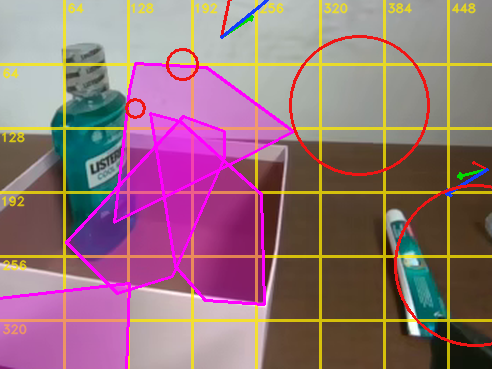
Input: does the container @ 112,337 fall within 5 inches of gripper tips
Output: no
